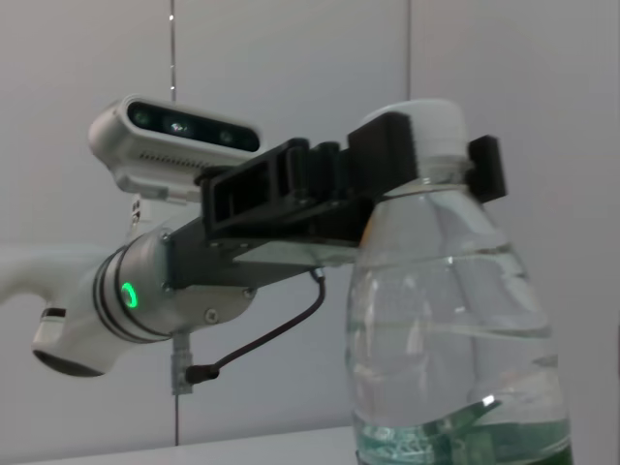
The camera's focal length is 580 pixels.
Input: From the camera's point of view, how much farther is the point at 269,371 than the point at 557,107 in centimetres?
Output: 23.5 centimetres.
